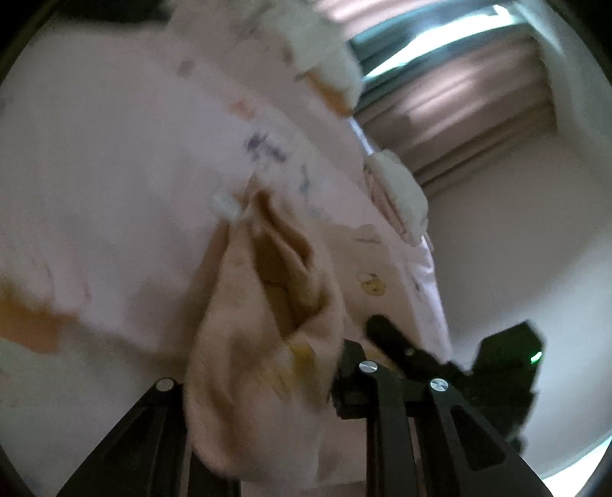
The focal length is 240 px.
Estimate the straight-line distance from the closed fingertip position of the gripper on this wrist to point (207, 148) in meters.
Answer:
0.170

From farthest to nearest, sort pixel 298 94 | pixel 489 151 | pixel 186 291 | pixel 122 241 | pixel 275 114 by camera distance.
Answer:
pixel 489 151 > pixel 298 94 > pixel 275 114 > pixel 186 291 > pixel 122 241

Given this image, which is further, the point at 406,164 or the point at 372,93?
the point at 406,164

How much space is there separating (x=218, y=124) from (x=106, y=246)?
0.196 m

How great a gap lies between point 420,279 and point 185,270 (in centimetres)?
77.3

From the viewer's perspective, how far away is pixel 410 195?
63.1 cm

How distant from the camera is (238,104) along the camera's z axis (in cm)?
28.1

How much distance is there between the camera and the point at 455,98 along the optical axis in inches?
39.46

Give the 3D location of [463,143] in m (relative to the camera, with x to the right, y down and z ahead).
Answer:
(1.079, -0.807, 1.219)

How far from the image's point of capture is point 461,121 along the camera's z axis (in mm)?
1108

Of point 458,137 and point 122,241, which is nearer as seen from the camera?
point 122,241

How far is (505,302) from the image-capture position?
917 mm

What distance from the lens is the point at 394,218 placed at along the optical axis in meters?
0.631

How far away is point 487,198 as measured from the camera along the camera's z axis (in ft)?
3.917

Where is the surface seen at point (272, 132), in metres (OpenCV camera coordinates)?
(-0.050, -0.192, 0.318)

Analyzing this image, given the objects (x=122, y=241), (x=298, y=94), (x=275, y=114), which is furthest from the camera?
(x=298, y=94)

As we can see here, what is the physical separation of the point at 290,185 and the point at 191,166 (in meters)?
0.144

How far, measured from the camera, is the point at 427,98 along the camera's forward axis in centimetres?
105.0

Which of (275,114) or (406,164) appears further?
(406,164)

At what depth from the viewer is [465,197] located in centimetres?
132.5

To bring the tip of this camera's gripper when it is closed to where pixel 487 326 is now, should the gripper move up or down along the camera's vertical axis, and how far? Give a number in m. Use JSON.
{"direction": "down", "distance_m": 0.315}

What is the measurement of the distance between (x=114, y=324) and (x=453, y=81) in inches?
67.02

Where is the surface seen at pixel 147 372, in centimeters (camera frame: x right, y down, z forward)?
(-7.0, 4.9, 7.9)

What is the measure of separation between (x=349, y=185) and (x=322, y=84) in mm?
361

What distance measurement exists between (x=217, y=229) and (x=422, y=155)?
5.348 feet

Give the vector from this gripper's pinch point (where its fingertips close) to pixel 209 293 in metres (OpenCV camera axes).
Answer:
(-0.055, -0.016, -0.003)

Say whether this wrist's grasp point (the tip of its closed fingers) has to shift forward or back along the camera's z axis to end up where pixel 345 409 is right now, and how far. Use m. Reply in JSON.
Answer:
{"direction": "back", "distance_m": 0.059}
